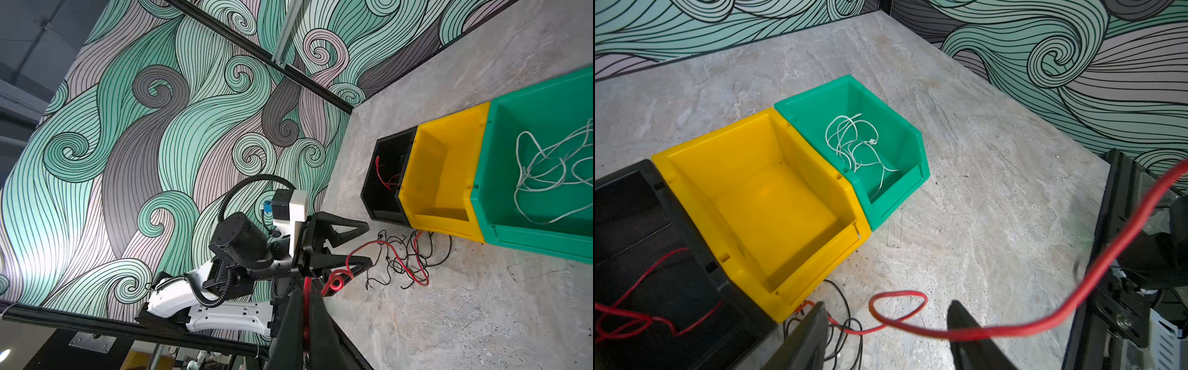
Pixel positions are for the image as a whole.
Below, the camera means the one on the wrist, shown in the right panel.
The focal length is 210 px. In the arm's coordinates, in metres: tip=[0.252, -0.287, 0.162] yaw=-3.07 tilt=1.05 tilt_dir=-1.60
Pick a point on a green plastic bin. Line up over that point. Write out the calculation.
Green plastic bin: at (918, 173)
Spot straight below the gripper: (861, 325)
Error right in the image ≈ 0.067 m
Error up in the image ≈ 0.169 m
Image right, in the arm's axes = (cos(yaw), sin(yaw)) = (cos(-3.07), sin(-3.07)) = (-0.997, -0.072)
Image up, in the arm's axes = (-sin(yaw), cos(yaw)) = (0.072, -0.997)
Move = error right × image right + error up × image up = 0.067 × (-0.997, -0.072) + 0.169 × (0.072, -0.997) = (-0.055, -0.173) m
New position = tip + move = (0.252, -0.287) + (-0.055, -0.173) = (0.197, -0.460) m
Distance to move = √((-0.055)² + (-0.173)²) = 0.182 m
Lined up before the move (within 0.02 m)? 0.182 ≥ 0.02, so no
